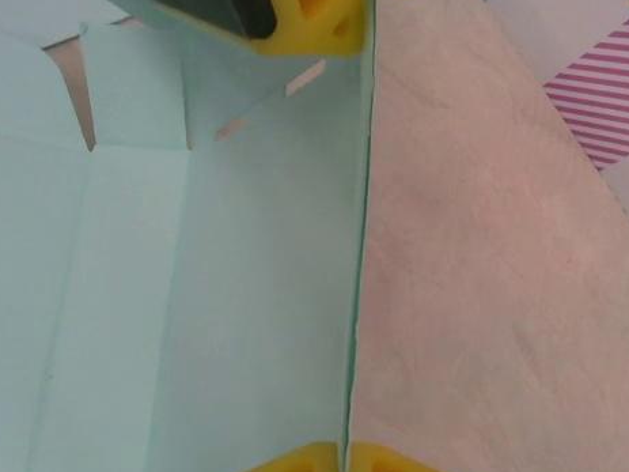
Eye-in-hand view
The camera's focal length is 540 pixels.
[request] how much farther is the spot at (507, 131) compared to the box at (108, 284)
[reply] about 0.177 m
[request] how much farther is the spot at (468, 465) compared to the spot at (132, 446)
[reply] about 0.073 m
[request] how much farther is the spot at (533, 464) compared to the spot at (22, 74)
[reply] about 0.051 m
[request] how much farther is the spot at (568, 143) compared to the spot at (427, 180)
[reply] about 0.089 m
[request] What's the length of the vector from the spot at (132, 446) to the box at (108, 284)?
[reply] about 0.064 m
